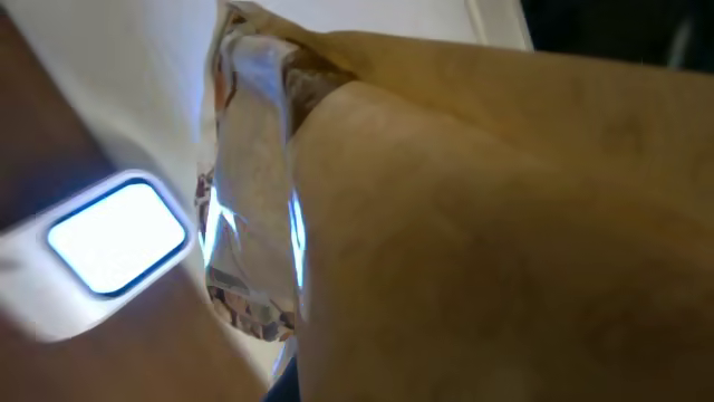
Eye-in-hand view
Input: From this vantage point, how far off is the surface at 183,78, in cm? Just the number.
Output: 29.8
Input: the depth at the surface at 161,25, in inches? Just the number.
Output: 11.1
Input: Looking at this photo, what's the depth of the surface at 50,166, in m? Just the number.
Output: 0.325
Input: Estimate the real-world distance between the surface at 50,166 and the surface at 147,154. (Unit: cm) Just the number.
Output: 8.1
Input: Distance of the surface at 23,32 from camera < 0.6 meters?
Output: yes
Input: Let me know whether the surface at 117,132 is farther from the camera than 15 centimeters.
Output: yes
